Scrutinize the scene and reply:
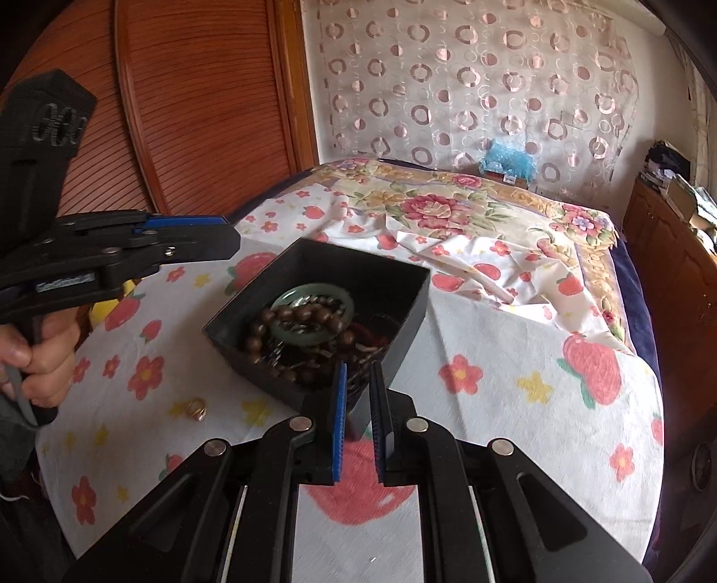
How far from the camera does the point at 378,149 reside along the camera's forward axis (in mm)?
1889

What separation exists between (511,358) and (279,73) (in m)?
1.345

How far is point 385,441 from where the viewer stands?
0.074m

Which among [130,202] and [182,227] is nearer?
[182,227]

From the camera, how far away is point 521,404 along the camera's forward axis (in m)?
0.174

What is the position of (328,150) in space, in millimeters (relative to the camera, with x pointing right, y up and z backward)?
(-239, 1274, -2067)

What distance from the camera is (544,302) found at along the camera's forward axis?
55.0cm

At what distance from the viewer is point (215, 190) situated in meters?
0.889

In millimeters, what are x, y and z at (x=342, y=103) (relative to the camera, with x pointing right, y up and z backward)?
(-111, 1522, -1718)

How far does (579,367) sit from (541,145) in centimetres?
185.2

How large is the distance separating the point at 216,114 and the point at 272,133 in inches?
12.77

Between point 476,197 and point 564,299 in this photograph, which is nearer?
point 564,299

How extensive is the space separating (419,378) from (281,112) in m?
1.288

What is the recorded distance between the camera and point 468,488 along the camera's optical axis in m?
0.052

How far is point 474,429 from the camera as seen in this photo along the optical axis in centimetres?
16.7

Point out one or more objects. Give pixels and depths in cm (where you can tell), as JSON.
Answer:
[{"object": "bed", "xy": [515, 358], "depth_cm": 20.3}, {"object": "black box", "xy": [405, 309]}, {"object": "wooden bead bracelet", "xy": [309, 319]}]

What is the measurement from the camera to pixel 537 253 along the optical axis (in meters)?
0.705

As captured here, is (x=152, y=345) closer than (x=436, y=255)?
Yes
